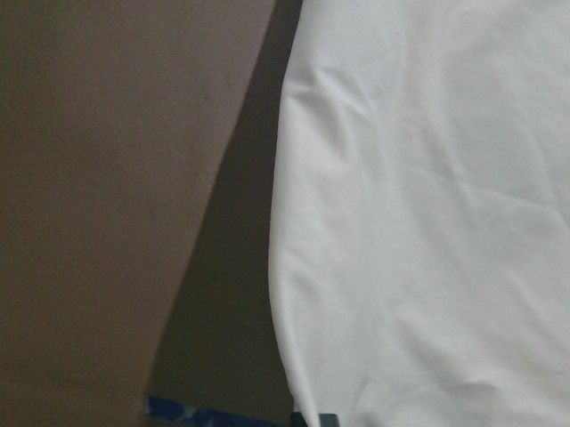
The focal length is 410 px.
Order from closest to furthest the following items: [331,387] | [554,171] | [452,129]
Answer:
[331,387] → [452,129] → [554,171]

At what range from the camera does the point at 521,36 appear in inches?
9.82

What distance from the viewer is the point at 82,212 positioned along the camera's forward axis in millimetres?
196

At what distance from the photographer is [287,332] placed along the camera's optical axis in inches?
6.67

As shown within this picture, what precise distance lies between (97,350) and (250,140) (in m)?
0.13

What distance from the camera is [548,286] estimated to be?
250 mm

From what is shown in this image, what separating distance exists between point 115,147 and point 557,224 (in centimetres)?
25.9

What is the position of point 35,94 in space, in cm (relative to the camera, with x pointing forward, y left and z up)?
(19.2, 11.6, 5.7)

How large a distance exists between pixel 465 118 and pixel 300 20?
0.355 ft

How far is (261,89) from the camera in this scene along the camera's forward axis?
8.48 inches

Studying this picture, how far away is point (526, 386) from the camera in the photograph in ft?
0.82

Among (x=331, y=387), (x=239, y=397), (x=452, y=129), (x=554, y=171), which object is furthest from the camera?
(x=554, y=171)

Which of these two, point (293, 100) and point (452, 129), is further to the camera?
point (452, 129)

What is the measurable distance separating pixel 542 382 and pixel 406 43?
21.8 centimetres

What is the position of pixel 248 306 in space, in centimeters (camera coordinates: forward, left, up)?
(21.3, 1.9, -4.7)

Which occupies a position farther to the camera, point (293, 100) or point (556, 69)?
point (556, 69)

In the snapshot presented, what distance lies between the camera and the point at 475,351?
0.24m

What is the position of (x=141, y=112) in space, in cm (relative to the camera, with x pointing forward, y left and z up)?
(20.2, 7.0, 5.1)

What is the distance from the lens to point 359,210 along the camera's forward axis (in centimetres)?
21.6

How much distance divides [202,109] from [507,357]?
224 mm

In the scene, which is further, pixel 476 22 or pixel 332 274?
pixel 476 22

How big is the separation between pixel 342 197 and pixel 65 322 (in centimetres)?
14.6

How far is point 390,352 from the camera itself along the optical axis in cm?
22.2
